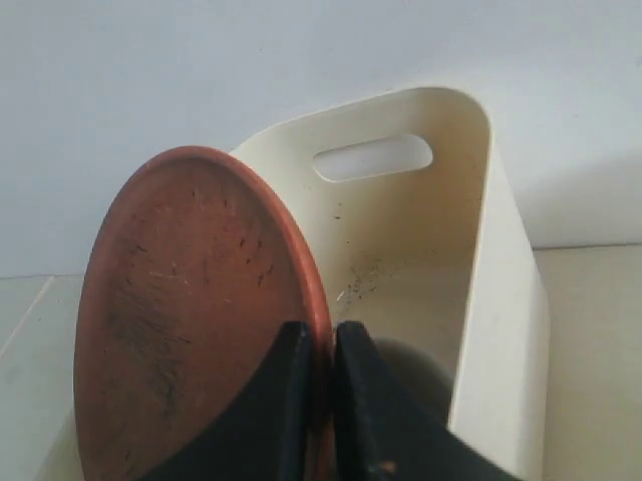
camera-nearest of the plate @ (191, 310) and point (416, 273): the plate @ (191, 310)
